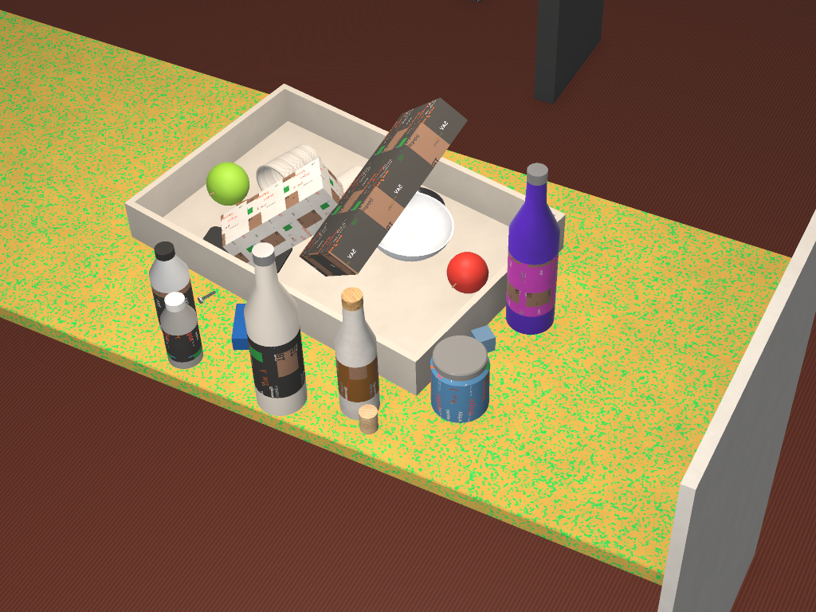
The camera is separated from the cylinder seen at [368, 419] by 2.09 m.
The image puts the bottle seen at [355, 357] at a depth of 2.04 m.
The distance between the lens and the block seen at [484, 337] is 2.21 m.
